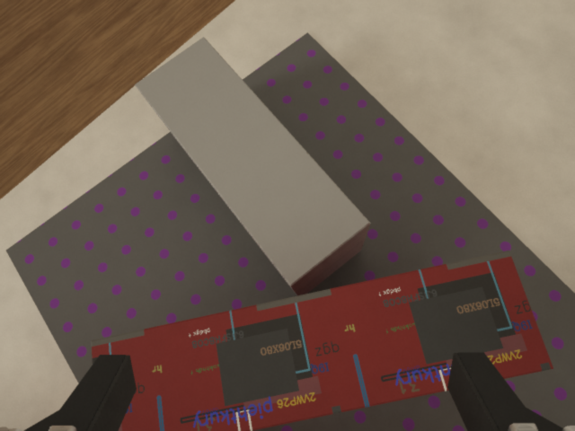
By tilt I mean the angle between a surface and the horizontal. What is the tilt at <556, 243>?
Approximately 0 degrees
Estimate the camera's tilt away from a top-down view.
Approximately 18 degrees
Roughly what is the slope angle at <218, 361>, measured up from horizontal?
Approximately 0 degrees
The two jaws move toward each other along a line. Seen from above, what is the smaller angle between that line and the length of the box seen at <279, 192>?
Approximately 53 degrees
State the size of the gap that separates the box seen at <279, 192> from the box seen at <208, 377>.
Approximately 1.1 cm
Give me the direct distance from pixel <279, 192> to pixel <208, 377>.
Approximately 11.8 cm
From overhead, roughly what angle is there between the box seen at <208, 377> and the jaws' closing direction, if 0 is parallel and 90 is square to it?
Approximately 11 degrees
